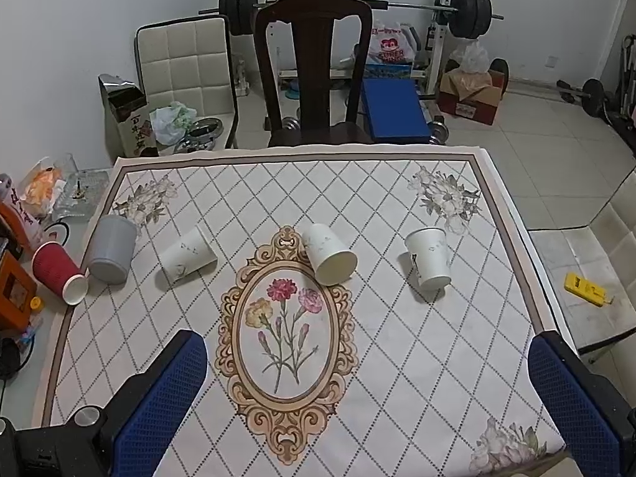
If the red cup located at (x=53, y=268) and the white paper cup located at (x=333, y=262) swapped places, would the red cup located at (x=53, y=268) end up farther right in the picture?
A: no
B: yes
B: yes
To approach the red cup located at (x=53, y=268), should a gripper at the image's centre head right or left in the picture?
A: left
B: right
A: left
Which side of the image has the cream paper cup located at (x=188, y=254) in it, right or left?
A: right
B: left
B: left
